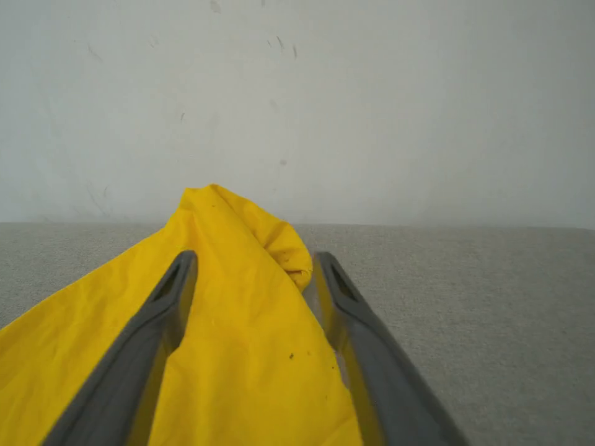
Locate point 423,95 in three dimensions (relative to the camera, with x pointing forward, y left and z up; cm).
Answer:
(41.4, -16.0, 16.5)

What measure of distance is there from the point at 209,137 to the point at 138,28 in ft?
0.576

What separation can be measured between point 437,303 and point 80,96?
569 millimetres

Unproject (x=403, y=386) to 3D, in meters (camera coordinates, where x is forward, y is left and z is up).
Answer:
(0.065, -0.021, -0.033)

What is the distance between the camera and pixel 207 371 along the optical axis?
206 mm

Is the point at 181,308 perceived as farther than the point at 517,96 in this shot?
No

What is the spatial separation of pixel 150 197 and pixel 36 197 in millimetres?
277

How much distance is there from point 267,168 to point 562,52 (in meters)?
0.388

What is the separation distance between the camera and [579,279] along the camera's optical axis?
1.006ft

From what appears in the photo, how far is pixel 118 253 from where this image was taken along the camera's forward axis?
0.341 metres

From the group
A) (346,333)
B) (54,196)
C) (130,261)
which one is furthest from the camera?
(54,196)

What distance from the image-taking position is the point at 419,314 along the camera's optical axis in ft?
0.854

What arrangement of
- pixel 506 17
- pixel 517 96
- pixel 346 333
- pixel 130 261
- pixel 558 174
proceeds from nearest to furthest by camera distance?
pixel 346 333
pixel 130 261
pixel 506 17
pixel 517 96
pixel 558 174

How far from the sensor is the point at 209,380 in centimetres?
20.1

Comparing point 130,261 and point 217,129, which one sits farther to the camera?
point 217,129

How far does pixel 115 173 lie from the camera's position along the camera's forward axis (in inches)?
20.68

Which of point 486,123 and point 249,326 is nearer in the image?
point 249,326

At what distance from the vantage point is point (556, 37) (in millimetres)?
367

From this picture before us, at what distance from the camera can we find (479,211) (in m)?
0.497

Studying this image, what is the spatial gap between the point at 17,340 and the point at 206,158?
0.352 metres

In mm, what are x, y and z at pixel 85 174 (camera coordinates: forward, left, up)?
(534, 402, 92)

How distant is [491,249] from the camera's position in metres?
0.347

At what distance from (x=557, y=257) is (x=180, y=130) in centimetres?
50.3
